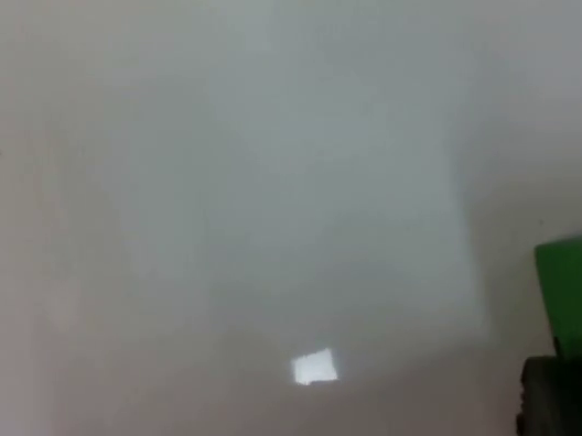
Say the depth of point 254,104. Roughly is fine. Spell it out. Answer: Thirteen centimetres
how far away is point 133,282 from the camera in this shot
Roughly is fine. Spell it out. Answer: Twelve centimetres
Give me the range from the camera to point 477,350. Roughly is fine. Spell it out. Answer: Thirteen centimetres
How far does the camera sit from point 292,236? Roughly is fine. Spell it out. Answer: Thirteen centimetres
